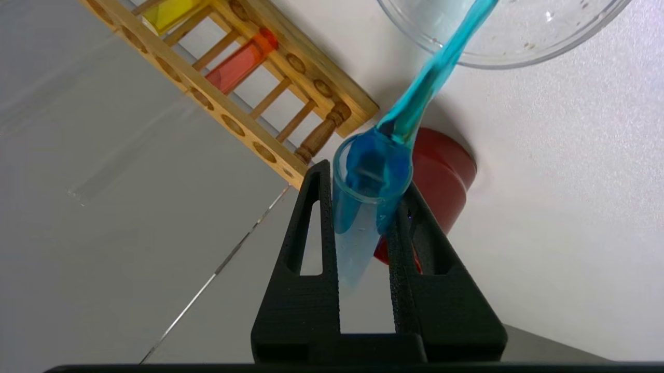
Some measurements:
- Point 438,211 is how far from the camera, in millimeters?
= 229
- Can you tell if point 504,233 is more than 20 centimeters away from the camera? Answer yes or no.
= Yes
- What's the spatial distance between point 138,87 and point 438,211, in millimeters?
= 385
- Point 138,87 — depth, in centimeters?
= 41.1
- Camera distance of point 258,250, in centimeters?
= 43.9
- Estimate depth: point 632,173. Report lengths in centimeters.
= 17.9
